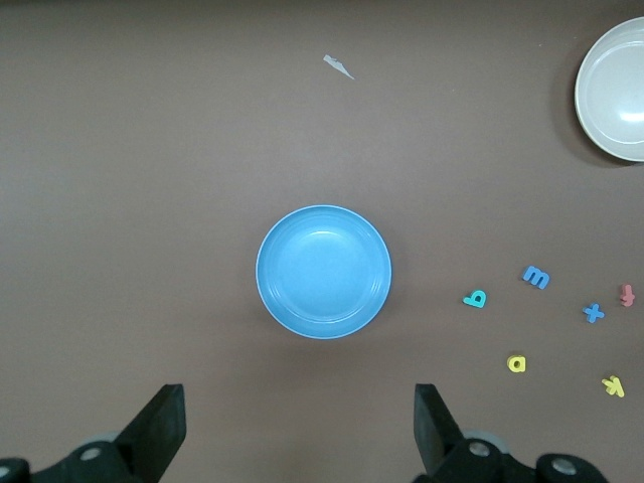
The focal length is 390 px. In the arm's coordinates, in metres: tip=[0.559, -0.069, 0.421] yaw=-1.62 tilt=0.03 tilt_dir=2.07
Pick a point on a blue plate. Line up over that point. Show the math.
Blue plate: pixel (323, 271)
Going straight down, the gripper lands at: (326, 257)
Gap right in the image ≈ -0.006 m
Gap up in the image ≈ -0.020 m
Image right, in the arm's axes = (cos(yaw), sin(yaw)) = (cos(-1.62), sin(-1.62)) = (-0.049, -0.999)
Image up, in the arm's axes = (-sin(yaw), cos(yaw)) = (0.999, -0.049)
Move = gap right × image right + gap up × image up = -0.006 × (-0.049, -0.999) + (-0.020) × (0.999, -0.049) = (-0.020, 0.007) m
Goal = tip + move = (0.559, -0.069) + (-0.020, 0.007) = (0.539, -0.062) m
Length of the move = √((-0.020)² + 0.007²) = 0.021 m
Lined up before moving (within 0.02 m)? 0.021 ≥ 0.02, so no
